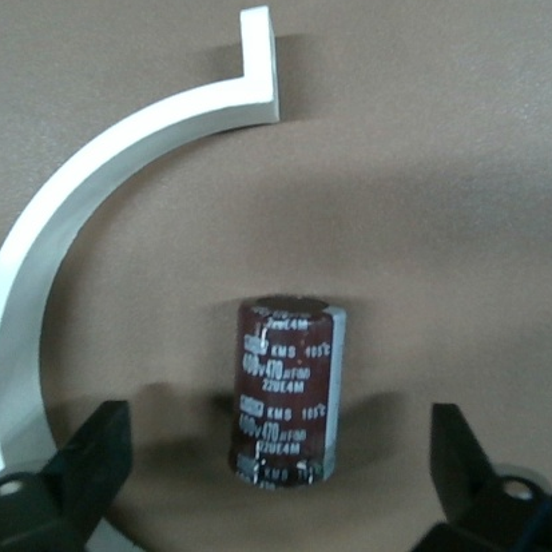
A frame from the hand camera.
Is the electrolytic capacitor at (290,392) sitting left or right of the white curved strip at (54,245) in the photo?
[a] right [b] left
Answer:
a
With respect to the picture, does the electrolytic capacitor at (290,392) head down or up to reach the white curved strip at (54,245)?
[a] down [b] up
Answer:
b
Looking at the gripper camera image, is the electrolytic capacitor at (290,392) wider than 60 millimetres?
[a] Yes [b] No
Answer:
b
